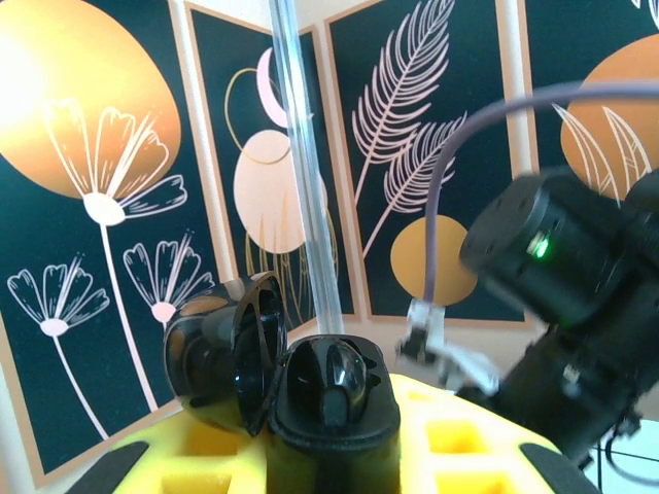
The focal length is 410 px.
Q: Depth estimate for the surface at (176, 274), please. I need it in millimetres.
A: 630 millimetres
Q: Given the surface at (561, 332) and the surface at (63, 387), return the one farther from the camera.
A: The surface at (63, 387)
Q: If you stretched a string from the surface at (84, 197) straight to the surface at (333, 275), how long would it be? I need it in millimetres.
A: 527 millimetres
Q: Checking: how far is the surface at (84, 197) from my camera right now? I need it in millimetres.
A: 523 millimetres
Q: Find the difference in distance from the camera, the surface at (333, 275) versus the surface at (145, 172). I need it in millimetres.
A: 321 millimetres
